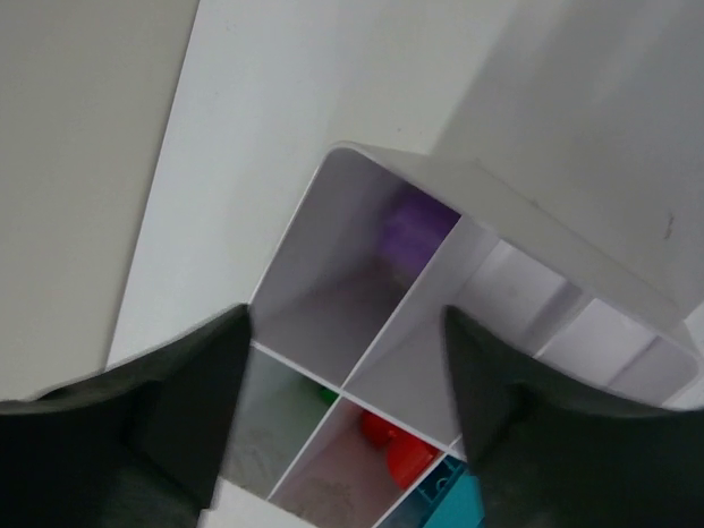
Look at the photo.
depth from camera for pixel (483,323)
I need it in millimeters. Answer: It's 270 mm away.
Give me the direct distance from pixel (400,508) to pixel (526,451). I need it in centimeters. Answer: It's about 20.0 cm.
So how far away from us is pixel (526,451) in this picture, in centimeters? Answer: Around 7.1 cm.
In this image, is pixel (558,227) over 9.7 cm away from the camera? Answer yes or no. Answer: Yes.
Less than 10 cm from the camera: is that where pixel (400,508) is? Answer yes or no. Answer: No.
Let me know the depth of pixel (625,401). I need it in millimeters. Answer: Around 73 mm.
